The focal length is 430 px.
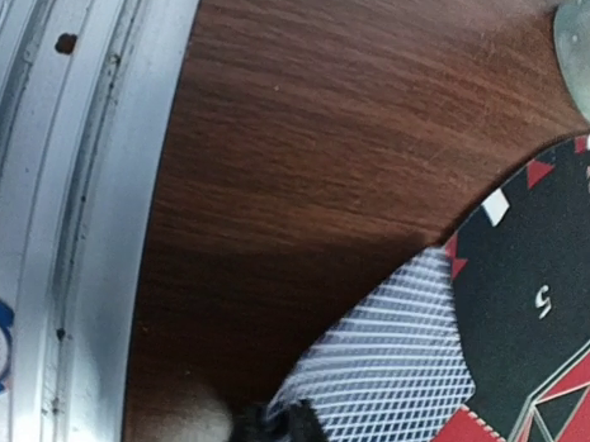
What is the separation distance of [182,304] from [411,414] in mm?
81

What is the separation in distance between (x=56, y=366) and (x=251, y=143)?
0.092 metres

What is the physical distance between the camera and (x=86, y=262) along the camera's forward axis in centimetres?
11.6

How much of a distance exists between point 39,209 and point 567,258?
213 mm

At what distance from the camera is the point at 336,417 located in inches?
4.45

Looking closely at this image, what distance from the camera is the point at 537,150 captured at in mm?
166

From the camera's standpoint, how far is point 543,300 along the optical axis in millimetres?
165

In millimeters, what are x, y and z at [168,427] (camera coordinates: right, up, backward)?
(-35, -59, -107)

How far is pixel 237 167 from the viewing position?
115mm

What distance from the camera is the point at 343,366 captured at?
0.115m

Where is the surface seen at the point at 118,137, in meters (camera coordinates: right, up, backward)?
(-0.051, 0.024, -0.114)

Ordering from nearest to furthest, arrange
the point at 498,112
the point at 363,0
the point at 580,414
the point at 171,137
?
1. the point at 171,137
2. the point at 363,0
3. the point at 498,112
4. the point at 580,414

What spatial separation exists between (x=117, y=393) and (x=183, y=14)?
109mm

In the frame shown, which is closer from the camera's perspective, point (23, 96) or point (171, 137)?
point (171, 137)

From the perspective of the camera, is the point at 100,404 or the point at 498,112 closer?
the point at 100,404

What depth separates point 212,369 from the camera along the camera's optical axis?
0.369 ft

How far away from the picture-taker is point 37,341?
0.111 meters

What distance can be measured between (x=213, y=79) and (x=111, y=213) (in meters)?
0.048

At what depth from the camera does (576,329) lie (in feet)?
0.583

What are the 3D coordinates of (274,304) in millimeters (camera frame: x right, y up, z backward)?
(-6, -24, -119)

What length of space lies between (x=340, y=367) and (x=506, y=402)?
96 millimetres

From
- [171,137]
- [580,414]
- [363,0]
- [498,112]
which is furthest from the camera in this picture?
[580,414]

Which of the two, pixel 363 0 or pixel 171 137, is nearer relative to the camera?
pixel 171 137
